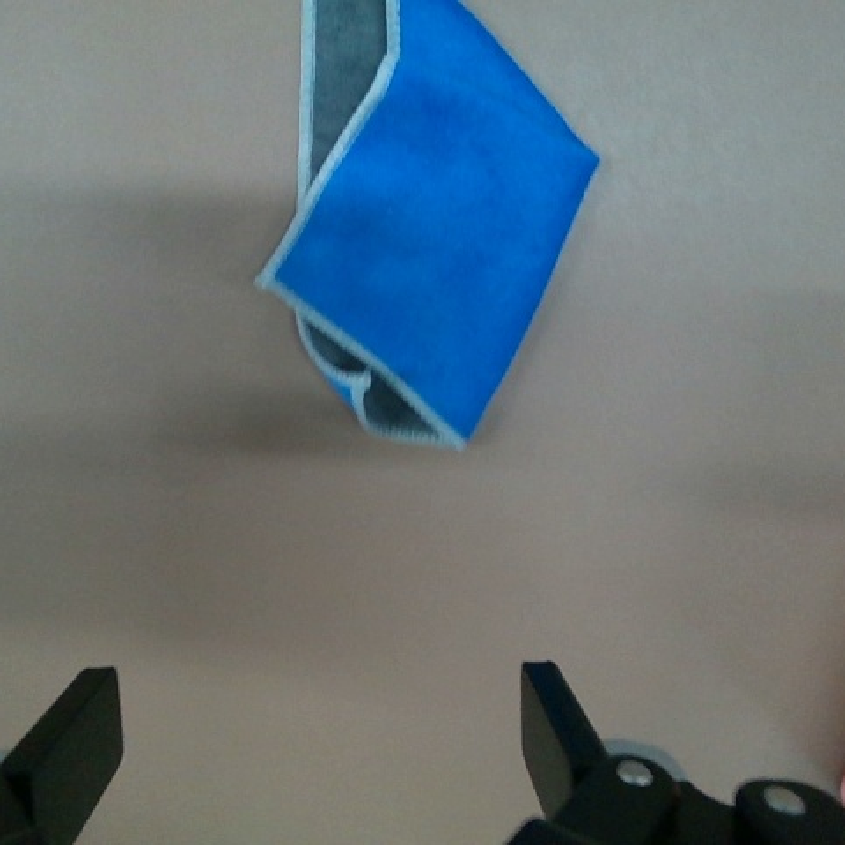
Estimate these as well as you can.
the blue cloth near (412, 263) lateral side relative to the gripper	right
Image up/down needed from the gripper's centerline for the blue cloth	up
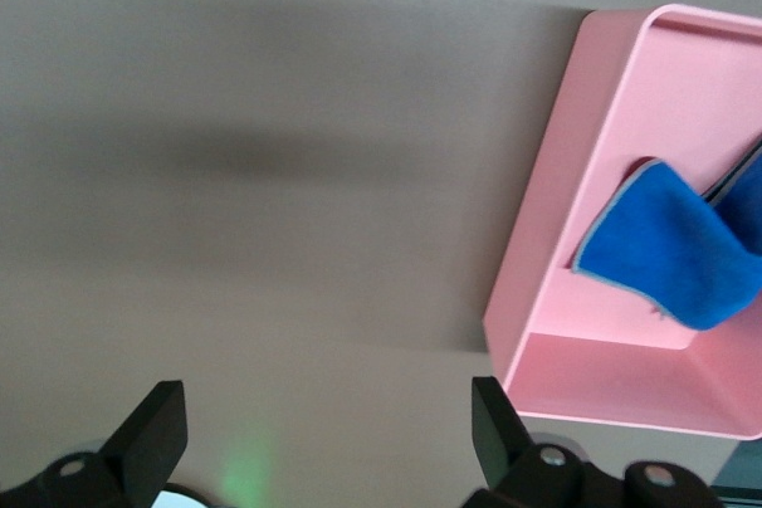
the blue cloth near (665, 243) lateral side relative to the gripper	right
Image up/down needed from the gripper's centerline for the pink tray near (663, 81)	up
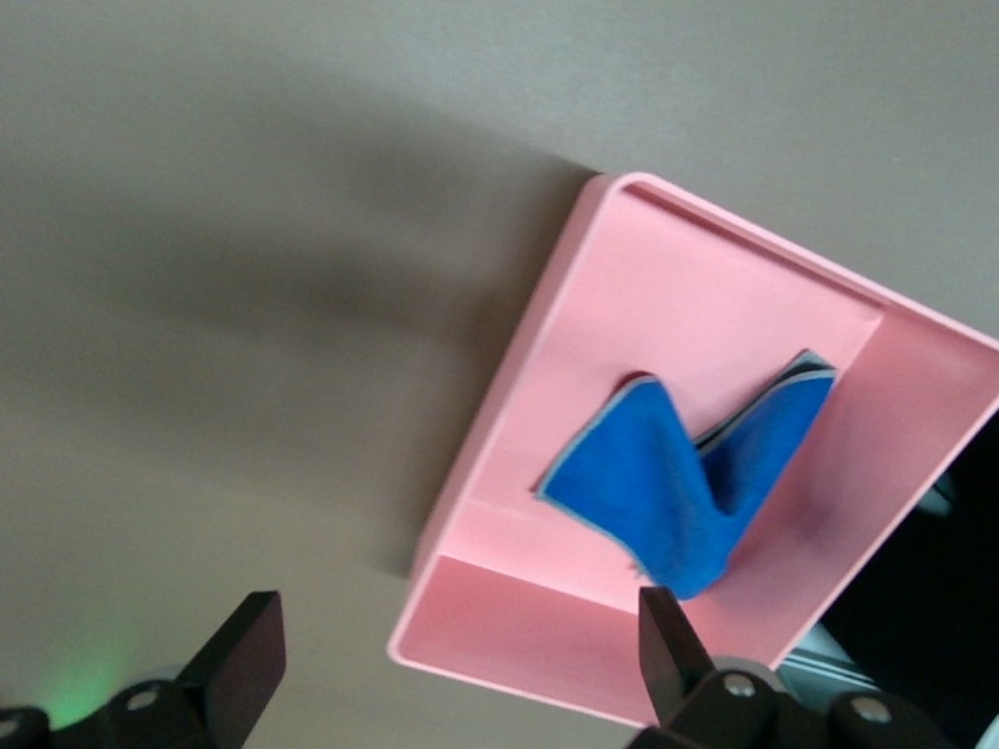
the pink plastic bin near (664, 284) lateral side relative to the gripper	right
Image up/down needed from the gripper's centerline for the pink plastic bin	up
